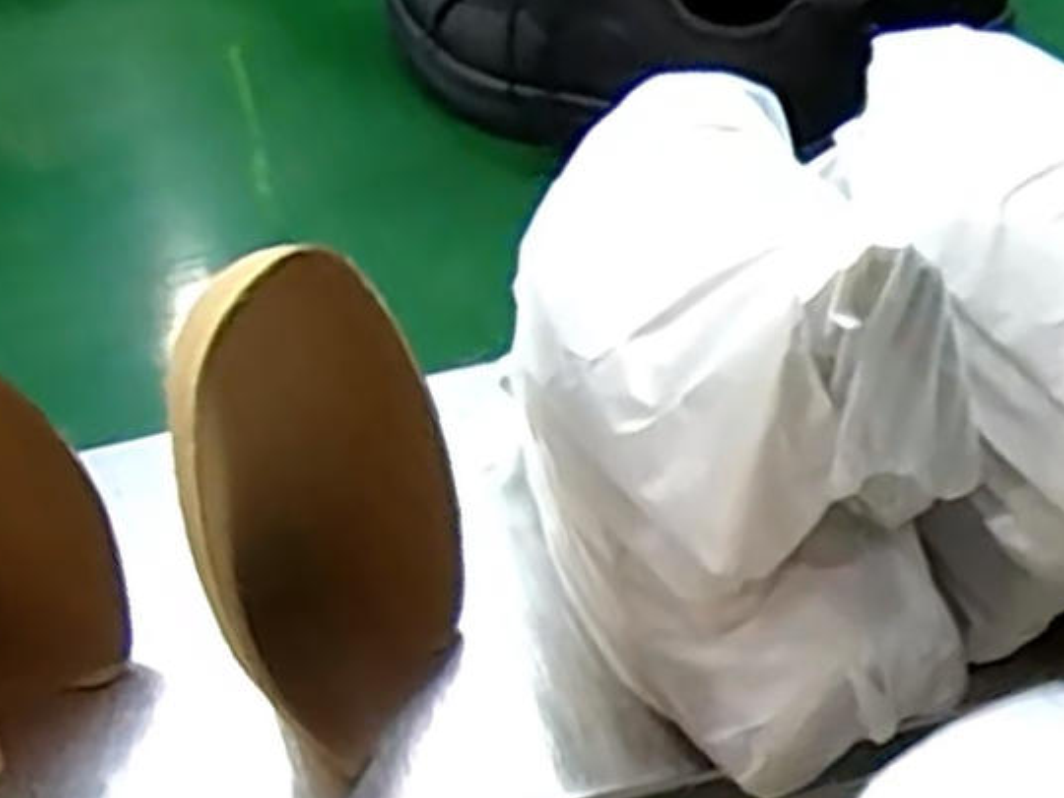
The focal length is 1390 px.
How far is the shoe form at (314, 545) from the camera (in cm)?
49.7
